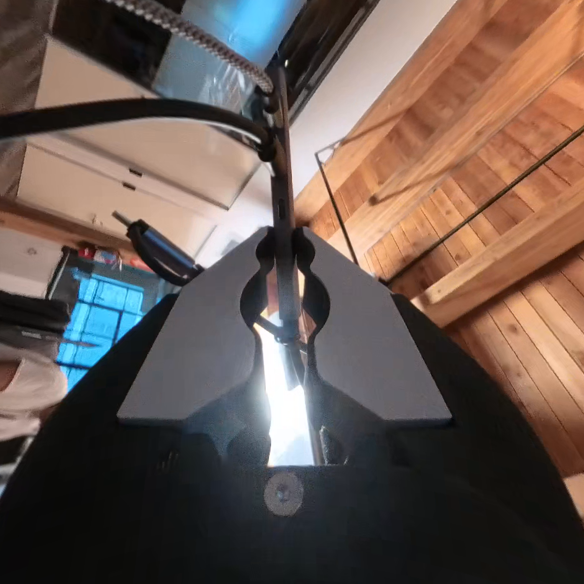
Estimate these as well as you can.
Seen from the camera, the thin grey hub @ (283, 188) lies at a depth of 12.7 centimetres.
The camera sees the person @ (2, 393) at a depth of 145.3 centimetres.
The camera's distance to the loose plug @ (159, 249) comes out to 12.4 centimetres.
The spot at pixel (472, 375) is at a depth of 7.5 centimetres.
